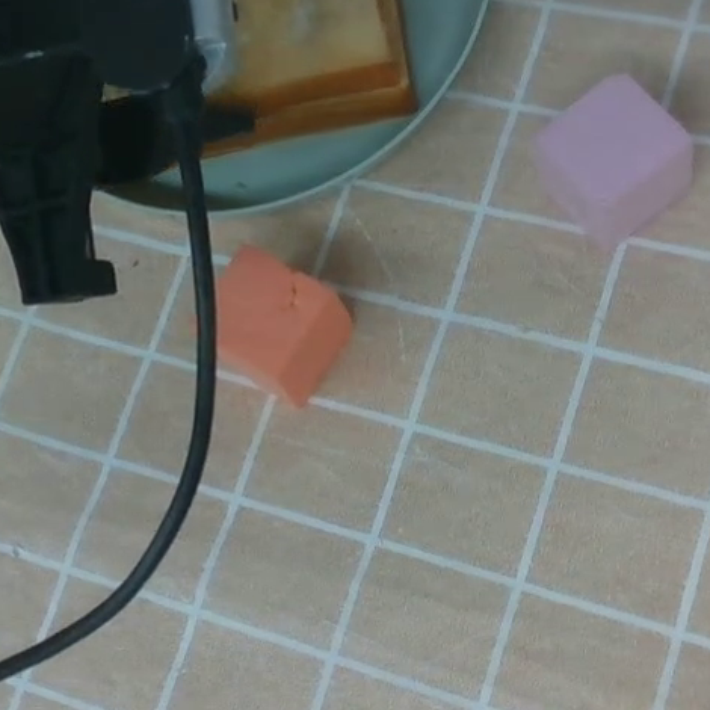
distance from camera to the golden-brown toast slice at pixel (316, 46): 17.5 in.
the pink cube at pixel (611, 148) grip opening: 1.7 in.
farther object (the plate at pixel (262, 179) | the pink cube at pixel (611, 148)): The plate.
